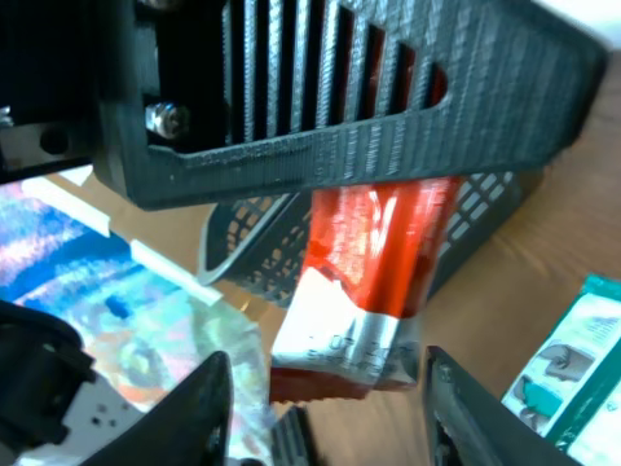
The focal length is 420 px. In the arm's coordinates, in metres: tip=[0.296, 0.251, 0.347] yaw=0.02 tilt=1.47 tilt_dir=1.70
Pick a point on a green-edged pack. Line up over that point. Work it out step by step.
Green-edged pack: at (615, 392)
Going straight down, the gripper lands at: (318, 385)
Offset right in the image ≈ 0.008 m
Offset up in the image ≈ 0.164 m
Image right, in the arm's axes = (cos(yaw), sin(yaw)) = (cos(0.02), sin(0.02)) = (1.000, 0.020)
Image up, in the arm's axes = (-sin(yaw), cos(yaw)) = (-0.020, 1.000)
Move = offset right × image right + offset up × image up = 0.008 × (1.000, 0.020) + 0.164 × (-0.020, 1.000) = (0.005, 0.164) m
New position = tip + move = (0.296, 0.251) + (0.005, 0.164) = (0.301, 0.415) m
Distance to move = √(0.005² + 0.164²) = 0.164 m
Lined up already (within 0.02 m)? 0.164 ≥ 0.02, so no
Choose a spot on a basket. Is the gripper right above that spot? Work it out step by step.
Basket: at (255, 228)
Going straight down, the gripper lands at: (318, 385)
Offset right in the image ≈ -0.180 m
Offset up in the image ≈ 0.339 m
Image right, in the arm's axes = (cos(yaw), sin(yaw)) = (cos(0.02), sin(0.02)) = (1.000, 0.020)
Image up, in the arm's axes = (-sin(yaw), cos(yaw)) = (-0.020, 1.000)
Move = offset right × image right + offset up × image up = -0.180 × (1.000, 0.020) + 0.339 × (-0.020, 1.000) = (-0.187, 0.335) m
New position = tip + move = (0.296, 0.251) + (-0.187, 0.335) = (0.109, 0.586) m
Distance to move = √((-0.187)² + 0.335²) = 0.384 m
Lined up (within 0.02 m)? 0.384 ≥ 0.02, so no
